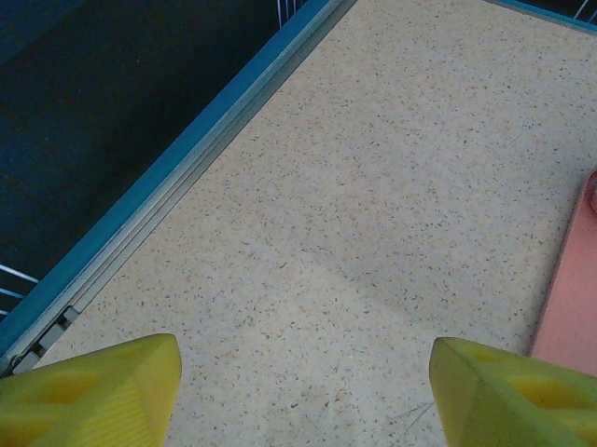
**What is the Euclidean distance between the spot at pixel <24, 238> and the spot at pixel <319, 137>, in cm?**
~29.9 cm.

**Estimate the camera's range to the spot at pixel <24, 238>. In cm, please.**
~31.5 cm.

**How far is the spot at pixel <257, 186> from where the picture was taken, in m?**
~0.379 m.

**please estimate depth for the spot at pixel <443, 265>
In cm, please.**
~33.5 cm.

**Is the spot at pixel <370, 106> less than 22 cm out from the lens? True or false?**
False.

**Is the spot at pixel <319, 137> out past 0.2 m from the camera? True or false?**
True.

